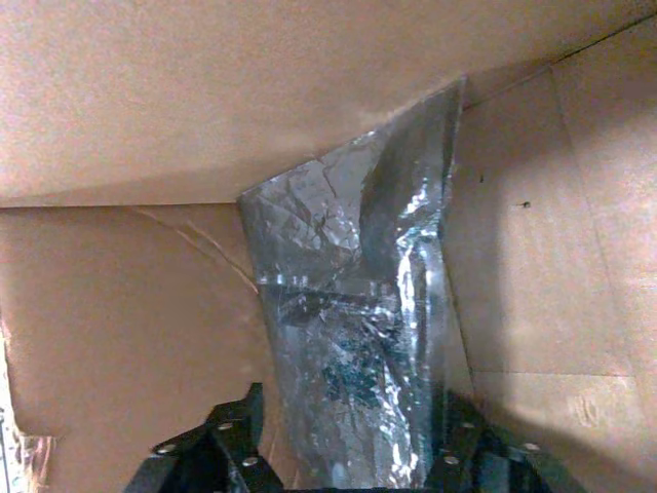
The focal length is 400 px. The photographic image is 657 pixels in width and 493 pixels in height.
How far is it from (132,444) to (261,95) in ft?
0.569

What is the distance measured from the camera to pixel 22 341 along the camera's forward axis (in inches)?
6.76

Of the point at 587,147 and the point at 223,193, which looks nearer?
the point at 587,147

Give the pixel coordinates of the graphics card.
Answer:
(355, 379)

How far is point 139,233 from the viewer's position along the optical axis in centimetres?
21.3

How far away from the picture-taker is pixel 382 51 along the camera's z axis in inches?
4.66

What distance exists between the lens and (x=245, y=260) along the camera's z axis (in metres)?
0.254

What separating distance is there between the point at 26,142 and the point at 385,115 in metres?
0.128

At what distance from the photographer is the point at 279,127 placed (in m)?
0.157

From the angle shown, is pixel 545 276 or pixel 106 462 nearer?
pixel 545 276

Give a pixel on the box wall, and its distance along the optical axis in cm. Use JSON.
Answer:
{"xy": [155, 103], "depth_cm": 12.1}

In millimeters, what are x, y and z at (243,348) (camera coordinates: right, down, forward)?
(-49, 63, 242)

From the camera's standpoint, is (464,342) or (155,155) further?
(464,342)

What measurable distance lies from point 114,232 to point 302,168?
10.2cm

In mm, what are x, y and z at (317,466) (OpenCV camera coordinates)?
(-5, 124, 224)

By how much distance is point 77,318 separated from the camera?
0.614ft

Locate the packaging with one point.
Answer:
(349, 308)

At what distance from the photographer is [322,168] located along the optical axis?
19.7 centimetres

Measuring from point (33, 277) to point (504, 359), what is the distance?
211 millimetres

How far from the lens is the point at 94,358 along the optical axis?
0.189 m
